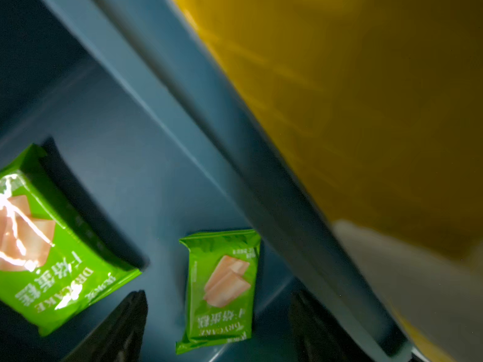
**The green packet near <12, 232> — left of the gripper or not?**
Yes

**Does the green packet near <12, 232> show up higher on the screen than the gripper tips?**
Yes

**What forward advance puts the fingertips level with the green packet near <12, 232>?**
0.040 m

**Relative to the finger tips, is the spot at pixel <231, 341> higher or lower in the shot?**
Lower

